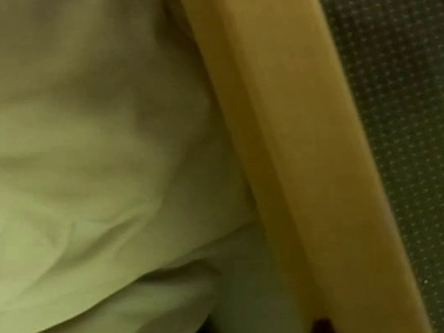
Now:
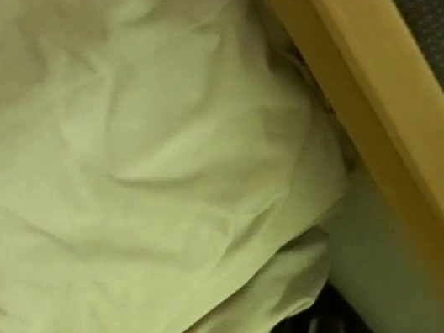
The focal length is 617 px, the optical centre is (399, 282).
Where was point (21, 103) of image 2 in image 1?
out of view
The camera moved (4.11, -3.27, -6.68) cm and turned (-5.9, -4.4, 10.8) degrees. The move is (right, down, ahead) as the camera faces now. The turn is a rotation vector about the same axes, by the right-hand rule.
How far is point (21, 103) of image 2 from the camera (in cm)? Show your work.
In image 1: out of view, so can't triangulate
Depth: about 20.8 cm
